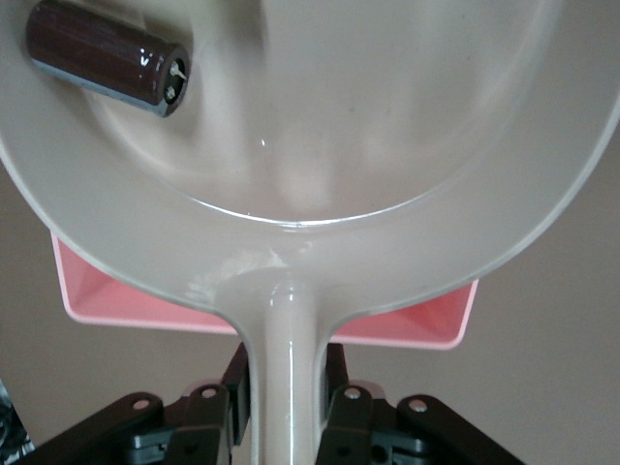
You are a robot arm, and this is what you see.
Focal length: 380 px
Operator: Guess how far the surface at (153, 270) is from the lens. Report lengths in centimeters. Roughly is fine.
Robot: 14 cm
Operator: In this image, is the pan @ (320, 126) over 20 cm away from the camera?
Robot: nope
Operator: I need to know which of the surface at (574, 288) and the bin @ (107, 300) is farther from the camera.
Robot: the surface at (574, 288)
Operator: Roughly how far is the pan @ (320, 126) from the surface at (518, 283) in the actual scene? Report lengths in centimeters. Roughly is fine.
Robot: 33 cm
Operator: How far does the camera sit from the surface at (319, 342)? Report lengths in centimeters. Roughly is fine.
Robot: 14 cm
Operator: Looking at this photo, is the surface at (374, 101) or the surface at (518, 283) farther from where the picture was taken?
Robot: the surface at (518, 283)
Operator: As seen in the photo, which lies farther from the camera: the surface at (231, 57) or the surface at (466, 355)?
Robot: the surface at (466, 355)
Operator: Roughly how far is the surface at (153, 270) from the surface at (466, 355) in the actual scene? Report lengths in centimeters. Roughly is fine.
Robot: 40 cm
